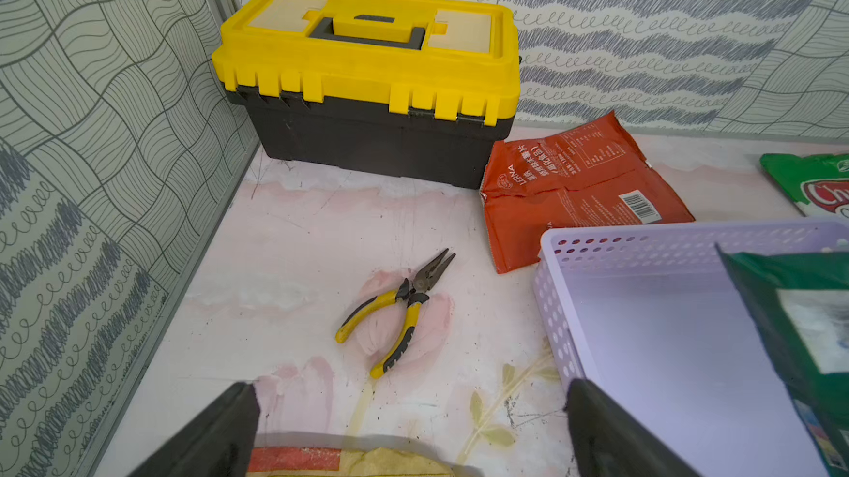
### After a 23 centimetres push forward along its pointing axis, is the end effector still shy of the yellow-and-black toolbox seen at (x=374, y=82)?
yes

### The orange-red bag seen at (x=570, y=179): how far in front of the fingers, along the direction the hand points in cm? Digits only.
37.5

### Measure how far the yellow-and-black toolbox sits above or below the gripper's centerline in the wrist view. (Unit: cm) Digits only. Count up as positive.
+4.8

